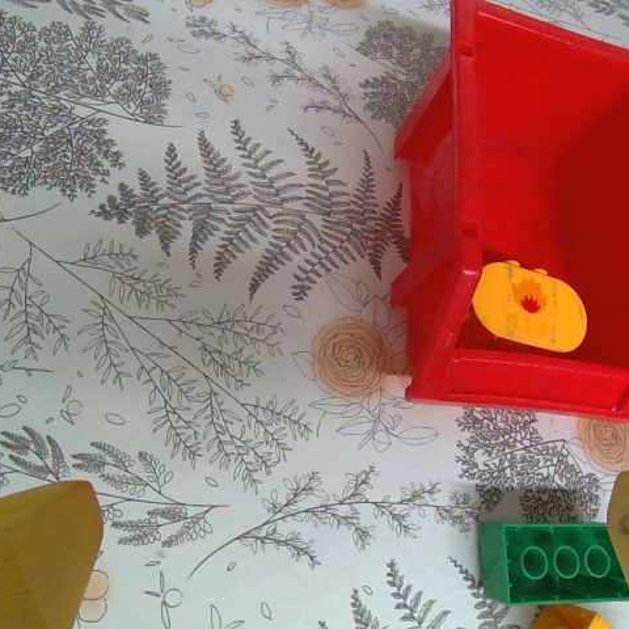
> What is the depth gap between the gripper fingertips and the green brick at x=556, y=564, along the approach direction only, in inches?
3.3in.
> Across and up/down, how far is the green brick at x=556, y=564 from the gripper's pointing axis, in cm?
Right 9.1cm; down 12.4cm.
